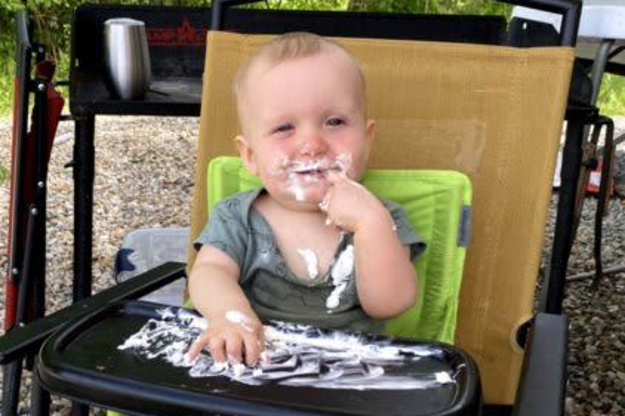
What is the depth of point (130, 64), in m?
2.350
